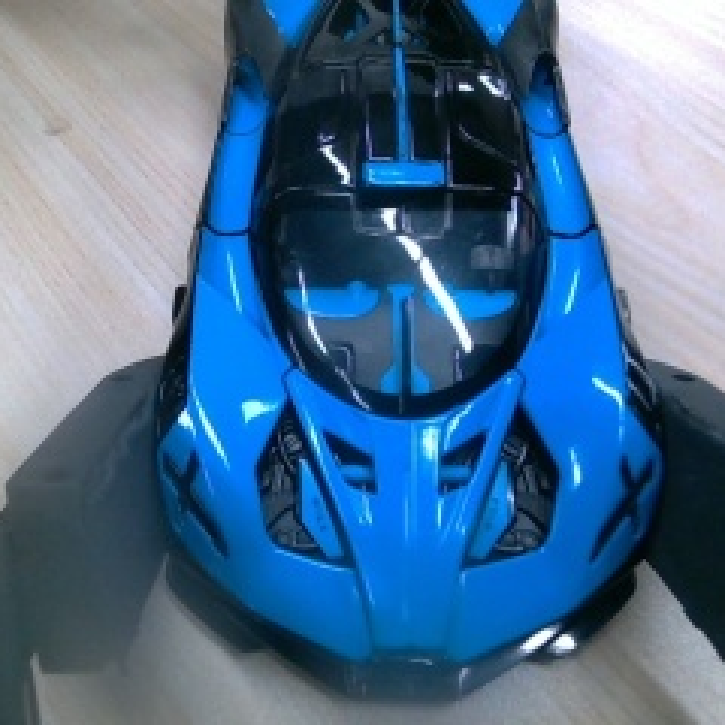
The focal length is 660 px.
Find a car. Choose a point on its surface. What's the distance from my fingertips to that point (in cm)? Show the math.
Where the fingertips would meet: pixel (389, 399), depth ≈ 11.2 cm
Car: pixel (412, 460), depth ≈ 8.5 cm
Forward = object depth − fingertip depth = 8.5 − 11.2 = -2.7 cm
Right of the fingertips ≈ 0.1 cm
Down from the fingertips ≈ 0.6 cm
Straight-line distance = √(forward² + right² + down²) = √((-2.7)² + 0.1² + 0.6²) = 2.8 cm
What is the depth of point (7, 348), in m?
0.120
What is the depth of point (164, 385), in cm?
8.1
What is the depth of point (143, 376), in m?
0.086
